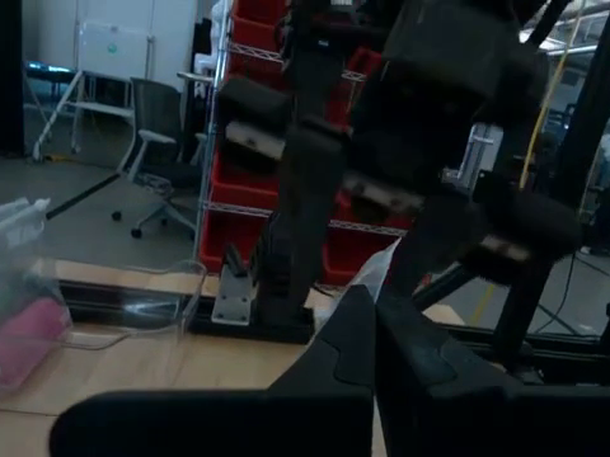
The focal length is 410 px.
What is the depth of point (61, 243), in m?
2.461
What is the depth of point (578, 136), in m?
0.535
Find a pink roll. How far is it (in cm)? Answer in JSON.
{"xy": [6, 356], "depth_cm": 38.4}
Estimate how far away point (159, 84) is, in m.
2.852
